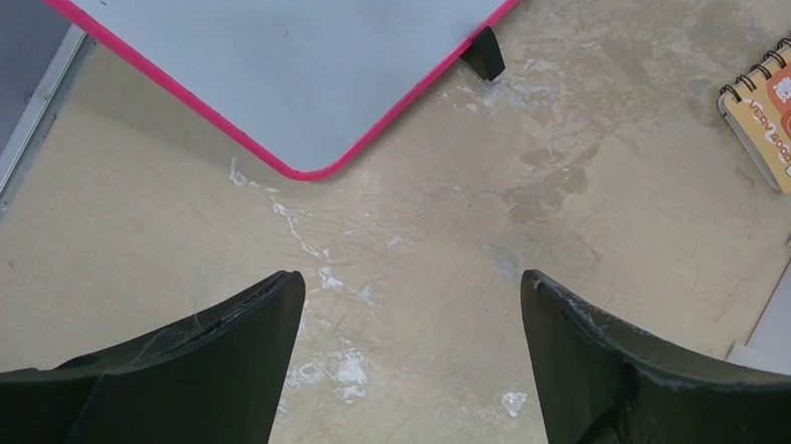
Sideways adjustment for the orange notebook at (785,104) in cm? Probably 23.8 centimeters right.
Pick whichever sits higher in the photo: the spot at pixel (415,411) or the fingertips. The fingertips are higher in the photo.
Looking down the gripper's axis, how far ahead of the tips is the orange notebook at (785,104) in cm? 15.6 centimeters in the pointing direction.
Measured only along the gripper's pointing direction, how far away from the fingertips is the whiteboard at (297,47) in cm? Looks like 10.7 centimeters.
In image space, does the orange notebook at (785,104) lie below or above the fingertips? The orange notebook at (785,104) appears above the fingertips in the image.
